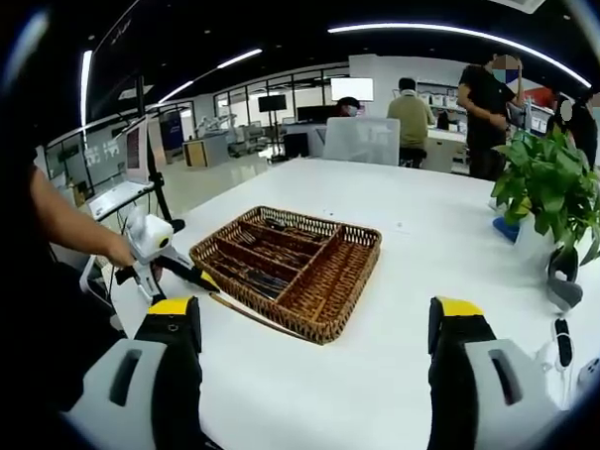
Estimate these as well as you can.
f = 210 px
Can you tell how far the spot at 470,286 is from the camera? approximately 11.5 in
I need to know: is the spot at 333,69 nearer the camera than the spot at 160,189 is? nope
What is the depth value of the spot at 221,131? approximately 199.9 in
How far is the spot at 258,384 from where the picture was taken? approximately 8.7 in
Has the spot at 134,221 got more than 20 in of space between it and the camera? nope
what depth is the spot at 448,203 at approximately 22.9 in
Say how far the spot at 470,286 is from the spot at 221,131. approximately 237.4 in
